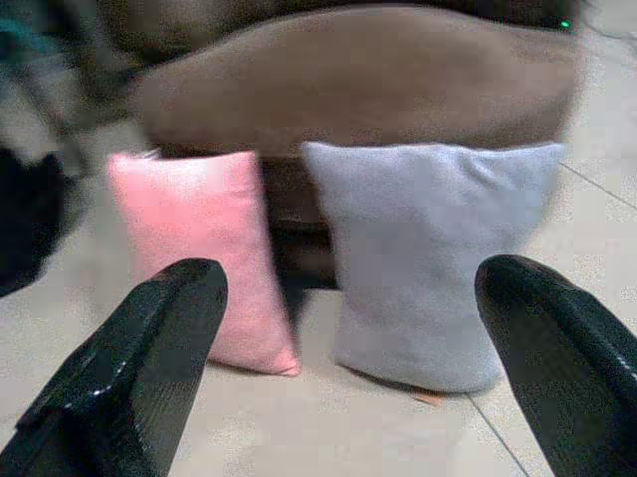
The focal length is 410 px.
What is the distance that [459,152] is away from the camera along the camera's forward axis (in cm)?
43.5

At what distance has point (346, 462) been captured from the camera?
60.4cm

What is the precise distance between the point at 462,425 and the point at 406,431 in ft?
0.277

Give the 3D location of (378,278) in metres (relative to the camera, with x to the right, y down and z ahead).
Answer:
(0.071, 0.048, 0.505)

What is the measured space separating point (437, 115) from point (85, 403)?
547mm

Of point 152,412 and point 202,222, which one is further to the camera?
point 202,222

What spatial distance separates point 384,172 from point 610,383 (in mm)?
409

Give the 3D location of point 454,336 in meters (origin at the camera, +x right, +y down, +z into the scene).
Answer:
(0.176, 0.128, 0.540)

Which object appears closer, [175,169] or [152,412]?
[152,412]

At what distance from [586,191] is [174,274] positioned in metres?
1.061

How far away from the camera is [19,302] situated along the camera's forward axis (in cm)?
93.0

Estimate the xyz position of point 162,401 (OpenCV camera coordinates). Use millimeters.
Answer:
(-27, 27, 69)

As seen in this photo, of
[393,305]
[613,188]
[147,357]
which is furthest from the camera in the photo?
[613,188]

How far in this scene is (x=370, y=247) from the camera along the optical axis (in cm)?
48.8

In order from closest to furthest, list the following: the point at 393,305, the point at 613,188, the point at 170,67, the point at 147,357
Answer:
1. the point at 147,357
2. the point at 393,305
3. the point at 170,67
4. the point at 613,188

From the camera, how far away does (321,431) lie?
2.102 feet

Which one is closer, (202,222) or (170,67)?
(202,222)

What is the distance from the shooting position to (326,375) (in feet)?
2.320

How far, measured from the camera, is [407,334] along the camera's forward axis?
54.0 centimetres

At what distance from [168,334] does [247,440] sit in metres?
0.661

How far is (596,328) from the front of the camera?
0.067 meters

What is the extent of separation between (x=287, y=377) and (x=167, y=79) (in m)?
0.565

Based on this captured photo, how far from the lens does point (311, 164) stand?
48.8cm
